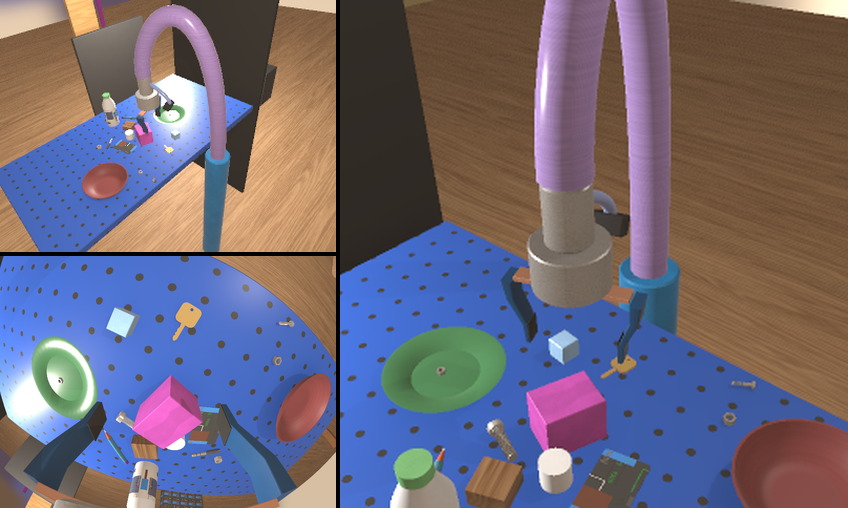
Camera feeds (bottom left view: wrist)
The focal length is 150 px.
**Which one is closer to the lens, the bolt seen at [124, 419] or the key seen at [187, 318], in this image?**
That's the key.

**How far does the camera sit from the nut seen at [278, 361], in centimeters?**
Close to 18.4 cm.

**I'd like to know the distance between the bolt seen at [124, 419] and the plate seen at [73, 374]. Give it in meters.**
roughly 0.111 m

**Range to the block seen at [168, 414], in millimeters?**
162 mm from the camera.

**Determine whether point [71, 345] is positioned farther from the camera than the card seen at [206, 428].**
no

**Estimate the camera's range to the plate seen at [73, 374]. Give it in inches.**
Somewhere near 8.1 in.

